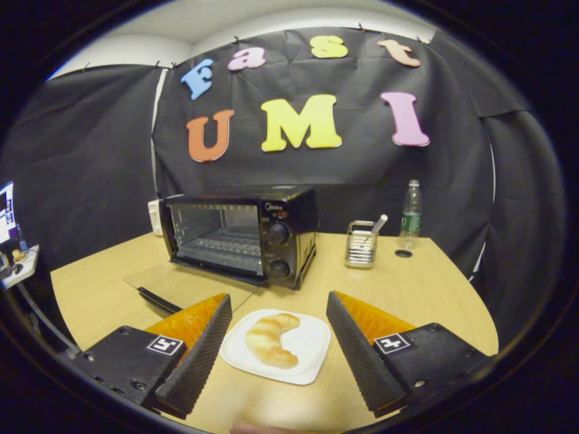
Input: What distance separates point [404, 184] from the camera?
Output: The camera sees point [404, 184] at a depth of 67.1 centimeters.
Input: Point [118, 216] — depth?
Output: In this image, the depth of point [118, 216] is roughly 82.6 centimeters.
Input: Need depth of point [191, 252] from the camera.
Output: From the lens, point [191, 252] is about 43.6 centimeters away.
